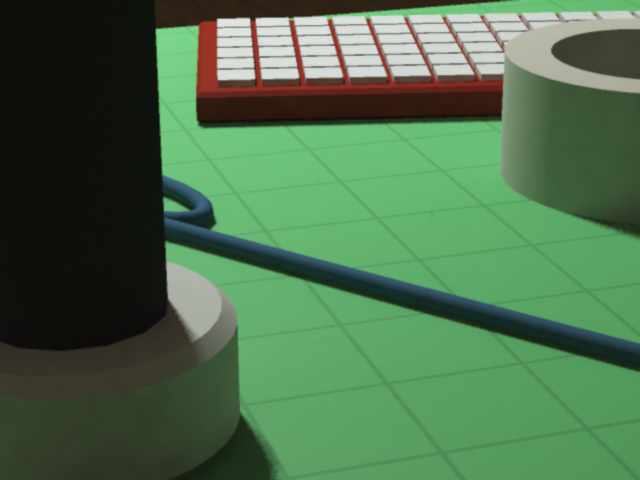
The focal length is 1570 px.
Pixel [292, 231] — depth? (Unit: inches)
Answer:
22
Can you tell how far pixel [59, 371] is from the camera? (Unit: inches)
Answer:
15
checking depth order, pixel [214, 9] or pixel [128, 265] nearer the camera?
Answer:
pixel [128, 265]
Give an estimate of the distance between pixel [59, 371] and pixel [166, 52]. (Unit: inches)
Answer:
17
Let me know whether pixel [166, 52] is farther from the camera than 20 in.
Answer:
Yes
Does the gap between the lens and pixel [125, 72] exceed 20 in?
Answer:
No
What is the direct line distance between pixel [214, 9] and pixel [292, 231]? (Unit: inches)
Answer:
165
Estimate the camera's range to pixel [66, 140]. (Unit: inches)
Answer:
14
